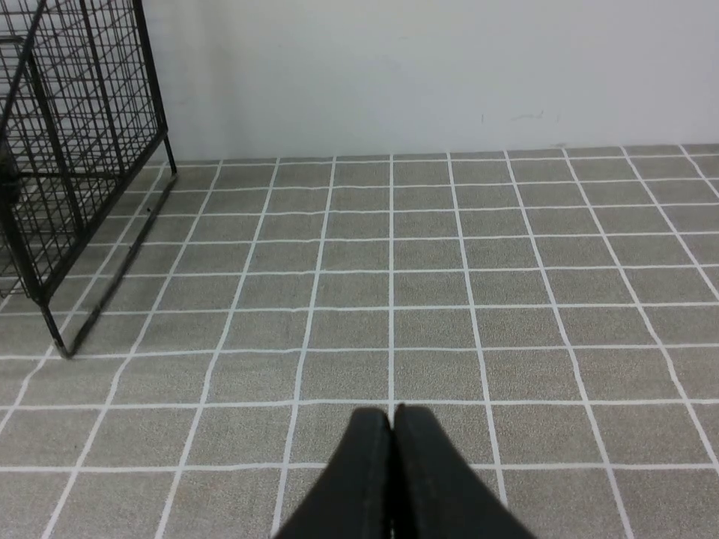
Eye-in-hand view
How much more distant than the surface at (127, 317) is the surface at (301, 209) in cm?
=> The surface at (301, 209) is farther from the camera than the surface at (127, 317) by 10.1 cm.
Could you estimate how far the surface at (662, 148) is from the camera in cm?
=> From where the picture was taken, the surface at (662, 148) is about 58.3 cm away.
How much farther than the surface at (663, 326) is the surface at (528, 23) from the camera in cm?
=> The extra depth of the surface at (528, 23) over the surface at (663, 326) is 13.8 cm.
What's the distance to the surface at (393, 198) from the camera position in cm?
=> From where the picture was taken, the surface at (393, 198) is about 52.9 cm away.
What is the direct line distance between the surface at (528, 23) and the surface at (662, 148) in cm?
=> Straight-line distance, the surface at (528, 23) to the surface at (662, 148): 16.4 cm.
